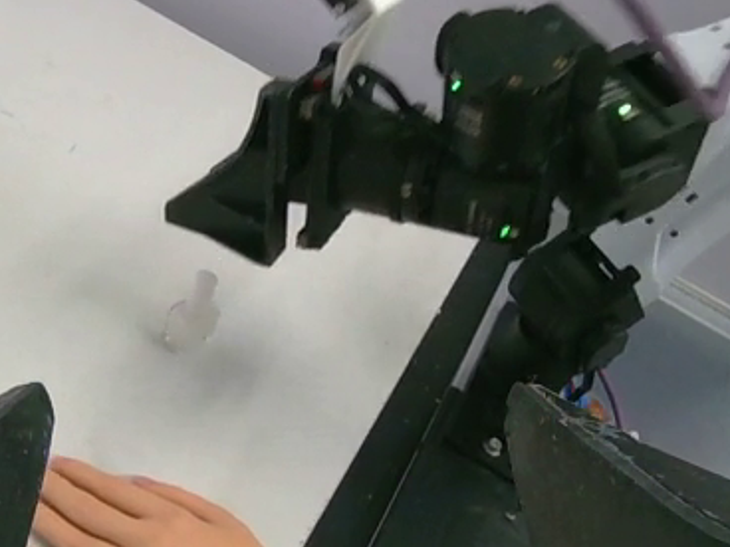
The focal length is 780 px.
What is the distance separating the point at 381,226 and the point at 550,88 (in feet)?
1.34

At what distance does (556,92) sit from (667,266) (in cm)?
23.9

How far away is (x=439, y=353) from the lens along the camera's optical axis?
0.66m

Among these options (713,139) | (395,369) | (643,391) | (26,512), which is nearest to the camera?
(26,512)

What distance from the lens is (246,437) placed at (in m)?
0.52

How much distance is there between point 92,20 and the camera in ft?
2.70

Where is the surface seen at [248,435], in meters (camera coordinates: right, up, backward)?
(-0.079, -0.110, -0.521)

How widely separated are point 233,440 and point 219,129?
1.192 ft

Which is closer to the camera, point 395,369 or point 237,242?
point 237,242

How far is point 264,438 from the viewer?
525 mm

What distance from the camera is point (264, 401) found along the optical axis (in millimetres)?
547

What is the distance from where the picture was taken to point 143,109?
74.3cm

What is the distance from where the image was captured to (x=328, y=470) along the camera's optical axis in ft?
1.73

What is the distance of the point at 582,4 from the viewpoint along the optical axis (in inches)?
30.91

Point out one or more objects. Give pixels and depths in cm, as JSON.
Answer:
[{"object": "small bottle", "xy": [191, 310], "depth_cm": 53.6}]

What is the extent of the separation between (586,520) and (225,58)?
827 millimetres

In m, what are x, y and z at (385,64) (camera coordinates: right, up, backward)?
(0.021, 0.232, -0.884)

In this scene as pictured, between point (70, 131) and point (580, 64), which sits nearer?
point (580, 64)
